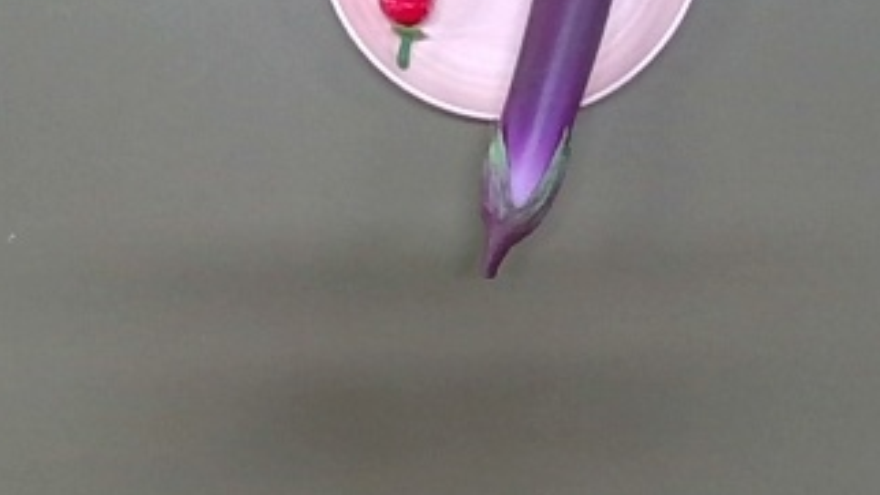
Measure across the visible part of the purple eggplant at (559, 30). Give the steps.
Real span: about 3.4 cm
Opposite edges: (529, 24), (599, 39)
Apparent span = sqrt((599 - 529)^2 + (39 - 24)^2) = 72 px
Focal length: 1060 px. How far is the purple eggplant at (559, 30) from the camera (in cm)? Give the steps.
Depth = focal length * real span / apparent span = 1060 * 3.4 / 72 = 50.1 cm
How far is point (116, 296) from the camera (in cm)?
58.6
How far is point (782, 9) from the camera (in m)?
0.556
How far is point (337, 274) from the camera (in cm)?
58.1
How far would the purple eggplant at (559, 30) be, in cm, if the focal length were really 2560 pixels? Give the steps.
Depth = focal length * real span / apparent span = 2560 * 3.4 / 72 = 120.9 cm
